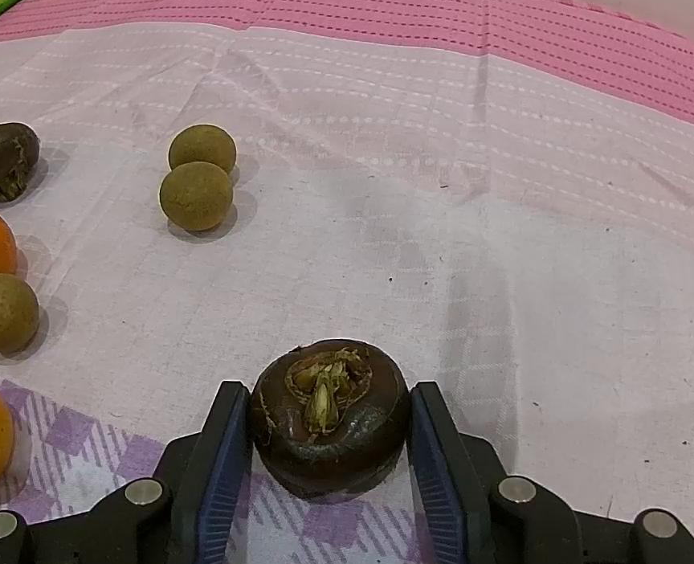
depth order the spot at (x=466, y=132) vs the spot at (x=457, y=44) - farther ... The spot at (x=457, y=44).
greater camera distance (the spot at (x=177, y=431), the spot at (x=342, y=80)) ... The spot at (x=342, y=80).
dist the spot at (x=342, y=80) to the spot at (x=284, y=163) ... 7 centimeters.
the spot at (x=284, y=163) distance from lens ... 19 centimeters.
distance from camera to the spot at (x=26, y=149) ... 17 centimeters.
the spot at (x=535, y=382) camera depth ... 13 centimeters.
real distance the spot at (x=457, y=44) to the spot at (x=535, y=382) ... 21 centimeters.
